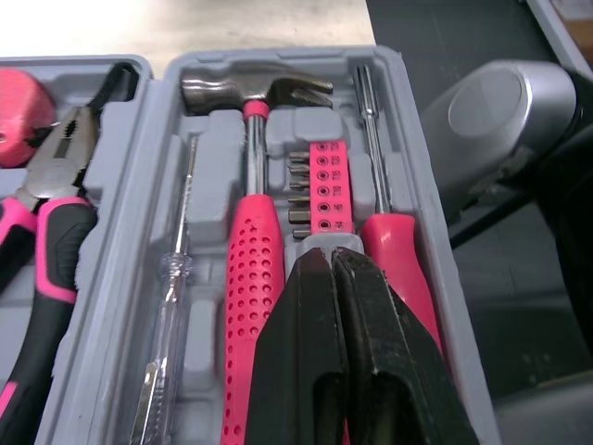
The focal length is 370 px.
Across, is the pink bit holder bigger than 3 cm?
nope
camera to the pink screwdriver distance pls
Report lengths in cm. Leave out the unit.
12.9
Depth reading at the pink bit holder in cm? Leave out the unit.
15.1
